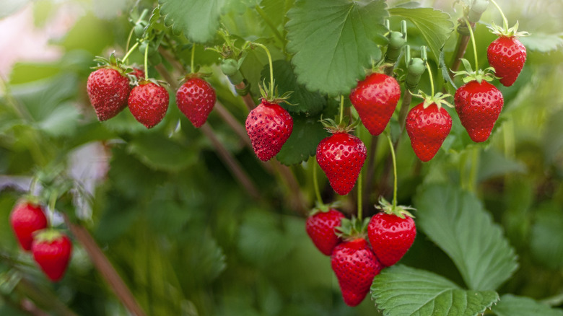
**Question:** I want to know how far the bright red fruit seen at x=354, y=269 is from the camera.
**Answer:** 35.0 centimetres

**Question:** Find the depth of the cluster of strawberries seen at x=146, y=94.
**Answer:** 33.8 centimetres

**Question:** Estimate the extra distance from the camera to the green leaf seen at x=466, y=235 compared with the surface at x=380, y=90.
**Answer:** 11.2 centimetres

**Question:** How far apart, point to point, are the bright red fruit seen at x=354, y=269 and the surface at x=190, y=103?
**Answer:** 12.2 centimetres

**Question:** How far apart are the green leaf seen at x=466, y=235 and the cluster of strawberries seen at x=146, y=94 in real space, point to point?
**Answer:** 21.7 centimetres

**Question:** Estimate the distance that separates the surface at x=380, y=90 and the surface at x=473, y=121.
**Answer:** 5.1 centimetres

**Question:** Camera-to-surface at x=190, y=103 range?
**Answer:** 34.3 centimetres

